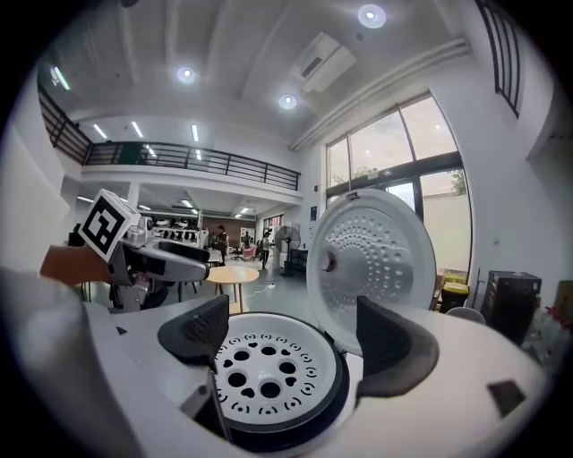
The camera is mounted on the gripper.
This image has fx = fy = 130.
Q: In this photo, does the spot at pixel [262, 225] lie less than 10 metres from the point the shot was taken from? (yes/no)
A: yes
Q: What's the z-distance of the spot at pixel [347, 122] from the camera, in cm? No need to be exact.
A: 362 centimetres
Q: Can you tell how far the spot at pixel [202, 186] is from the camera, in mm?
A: 4283 millimetres
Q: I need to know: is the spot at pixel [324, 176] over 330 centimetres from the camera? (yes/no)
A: yes
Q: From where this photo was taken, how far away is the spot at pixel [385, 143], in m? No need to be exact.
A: 2.96 metres
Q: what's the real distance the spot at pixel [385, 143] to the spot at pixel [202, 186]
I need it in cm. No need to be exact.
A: 601 centimetres
